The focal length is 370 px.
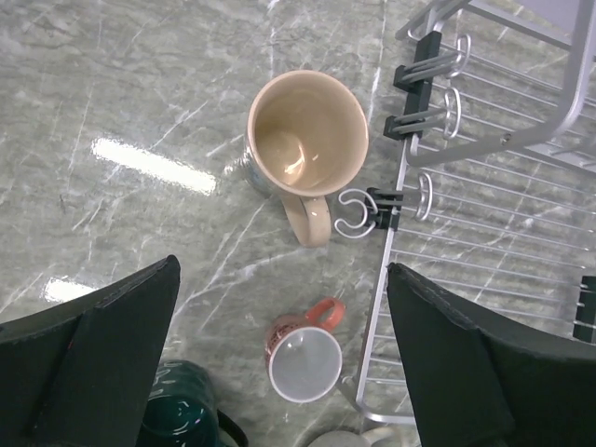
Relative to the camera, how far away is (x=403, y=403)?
45.1cm

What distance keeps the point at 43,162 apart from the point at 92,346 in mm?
335

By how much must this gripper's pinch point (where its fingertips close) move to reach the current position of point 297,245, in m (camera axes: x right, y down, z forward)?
(0.007, 0.004, 0.262)

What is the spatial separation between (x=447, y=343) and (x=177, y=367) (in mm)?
329

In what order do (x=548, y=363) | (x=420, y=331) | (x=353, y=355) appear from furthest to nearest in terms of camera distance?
1. (x=353, y=355)
2. (x=420, y=331)
3. (x=548, y=363)

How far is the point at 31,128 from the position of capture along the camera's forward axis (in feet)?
1.125

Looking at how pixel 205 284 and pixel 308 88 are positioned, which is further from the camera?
pixel 205 284

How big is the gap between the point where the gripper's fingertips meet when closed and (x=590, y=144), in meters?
0.214

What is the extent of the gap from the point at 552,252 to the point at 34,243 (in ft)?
2.067

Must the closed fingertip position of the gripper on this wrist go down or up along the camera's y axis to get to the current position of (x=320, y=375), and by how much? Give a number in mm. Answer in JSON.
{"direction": "down", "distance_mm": 124}

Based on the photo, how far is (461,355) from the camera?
0.083m

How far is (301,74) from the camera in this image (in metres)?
0.264

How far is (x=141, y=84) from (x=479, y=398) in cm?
39.4

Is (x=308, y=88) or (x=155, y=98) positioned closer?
(x=308, y=88)

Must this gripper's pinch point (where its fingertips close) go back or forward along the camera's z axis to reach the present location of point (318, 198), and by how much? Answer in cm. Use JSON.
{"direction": "forward", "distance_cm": 13.7}

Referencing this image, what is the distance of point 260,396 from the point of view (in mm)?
405

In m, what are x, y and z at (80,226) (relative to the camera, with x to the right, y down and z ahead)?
(-0.213, 0.001, 0.356)

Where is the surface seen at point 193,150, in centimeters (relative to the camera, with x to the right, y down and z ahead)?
(-10.8, -7.9, 38.1)

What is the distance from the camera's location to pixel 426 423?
104mm

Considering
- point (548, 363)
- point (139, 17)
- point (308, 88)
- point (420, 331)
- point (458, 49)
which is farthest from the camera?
point (139, 17)

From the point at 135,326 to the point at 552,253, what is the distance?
1.860ft

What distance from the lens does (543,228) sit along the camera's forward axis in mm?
499

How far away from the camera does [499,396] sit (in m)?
0.067

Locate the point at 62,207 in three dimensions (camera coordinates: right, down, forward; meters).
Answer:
(-0.228, -0.018, 0.352)

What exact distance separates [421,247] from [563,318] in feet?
0.842

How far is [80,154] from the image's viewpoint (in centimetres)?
35.4
